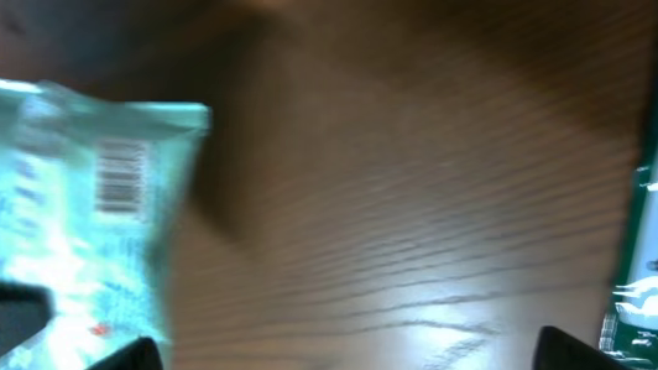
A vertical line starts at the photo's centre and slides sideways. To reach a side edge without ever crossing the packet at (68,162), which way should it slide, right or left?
right
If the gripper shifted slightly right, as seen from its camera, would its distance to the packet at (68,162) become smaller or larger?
larger
